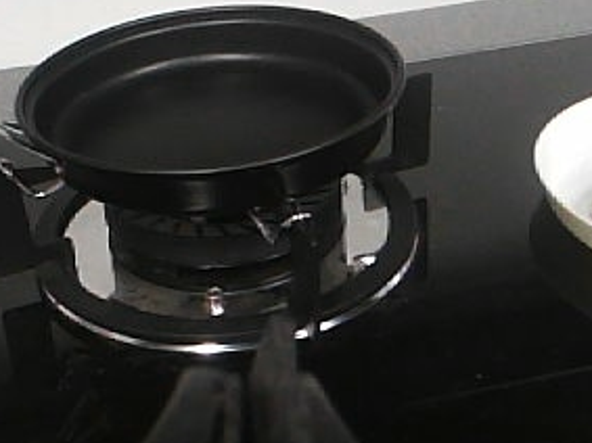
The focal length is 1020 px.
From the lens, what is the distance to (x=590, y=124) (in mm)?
532

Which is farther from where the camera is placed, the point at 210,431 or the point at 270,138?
the point at 270,138

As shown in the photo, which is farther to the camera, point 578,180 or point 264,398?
point 578,180

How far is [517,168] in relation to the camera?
0.538 m

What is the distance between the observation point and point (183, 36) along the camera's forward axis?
502 mm

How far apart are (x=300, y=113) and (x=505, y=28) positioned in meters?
0.301

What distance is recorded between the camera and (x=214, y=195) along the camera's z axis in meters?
0.376

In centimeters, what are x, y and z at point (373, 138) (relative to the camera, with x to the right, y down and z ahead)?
(3.1, -3.3, 40.9)

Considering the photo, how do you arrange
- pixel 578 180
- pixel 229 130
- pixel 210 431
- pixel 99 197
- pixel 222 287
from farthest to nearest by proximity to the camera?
pixel 578 180
pixel 229 130
pixel 222 287
pixel 99 197
pixel 210 431

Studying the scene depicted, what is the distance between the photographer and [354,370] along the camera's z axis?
40.3cm

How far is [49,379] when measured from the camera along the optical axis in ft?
1.339

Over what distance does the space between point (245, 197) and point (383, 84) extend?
96 millimetres

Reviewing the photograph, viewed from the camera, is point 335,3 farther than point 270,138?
Yes

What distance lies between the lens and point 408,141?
1.656 feet

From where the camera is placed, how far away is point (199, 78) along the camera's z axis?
0.497 metres

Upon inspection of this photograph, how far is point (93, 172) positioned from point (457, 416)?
0.162 metres

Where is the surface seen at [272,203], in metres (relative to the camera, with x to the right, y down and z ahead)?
(-0.009, -0.007, 0.388)

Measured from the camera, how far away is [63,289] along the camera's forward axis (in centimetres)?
43.9

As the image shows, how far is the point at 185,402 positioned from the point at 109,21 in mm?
623

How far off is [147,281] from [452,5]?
1.357 ft

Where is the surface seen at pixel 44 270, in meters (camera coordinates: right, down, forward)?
(-0.111, 0.022, 0.449)

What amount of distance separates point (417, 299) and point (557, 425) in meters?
0.090

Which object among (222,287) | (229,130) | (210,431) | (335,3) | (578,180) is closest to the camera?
(210,431)
